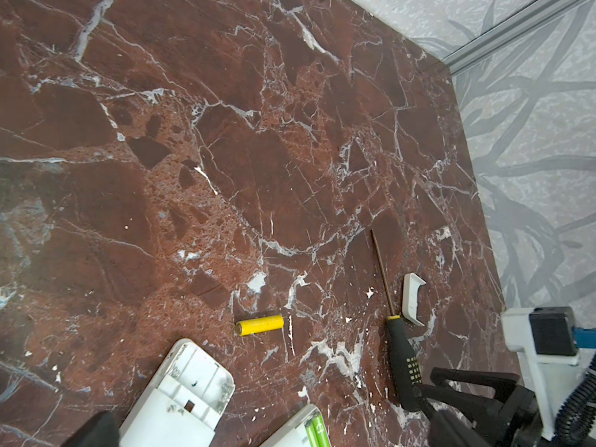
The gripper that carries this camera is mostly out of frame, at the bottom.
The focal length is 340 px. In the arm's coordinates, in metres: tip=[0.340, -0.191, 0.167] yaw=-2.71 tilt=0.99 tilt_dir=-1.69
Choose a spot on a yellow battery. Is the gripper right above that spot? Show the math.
Yellow battery: pixel (250, 327)
Where the gripper would land: (109, 394)
Gap right in the picture ≈ 0.097 m
Gap up in the picture ≈ 0.041 m
Picture right, in the arm's axes = (cos(yaw), sin(yaw)) = (cos(-2.71), sin(-2.71)) = (-0.908, -0.418)
Picture up, in the arm's axes = (-sin(yaw), cos(yaw)) = (0.418, -0.908)
Move = gap right × picture right + gap up × picture up = 0.097 × (-0.908, -0.418) + 0.041 × (0.418, -0.908) = (-0.071, -0.078) m
New position = tip + move = (0.340, -0.191) + (-0.071, -0.078) = (0.269, -0.269) m
Length of the move = √((-0.071)² + (-0.078)²) = 0.105 m
Lined up (within 0.02 m)? 0.105 ≥ 0.02, so no
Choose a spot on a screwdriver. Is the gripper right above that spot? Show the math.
Screwdriver: pixel (406, 373)
Where the gripper would land: (109, 394)
Gap right in the picture ≈ 0.292 m
Gap up in the picture ≈ 0.004 m
Picture right, in the arm's axes = (cos(yaw), sin(yaw)) = (cos(-2.71), sin(-2.71)) = (-0.908, -0.418)
Picture up, in the arm's axes = (-sin(yaw), cos(yaw)) = (0.418, -0.908)
Move = gap right × picture right + gap up × picture up = 0.292 × (-0.908, -0.418) + 0.004 × (0.418, -0.908) = (-0.263, -0.126) m
New position = tip + move = (0.340, -0.191) + (-0.263, -0.126) = (0.077, -0.317) m
Length of the move = √((-0.263)² + (-0.126)²) = 0.292 m
Lined up (within 0.02 m)? 0.292 ≥ 0.02, so no
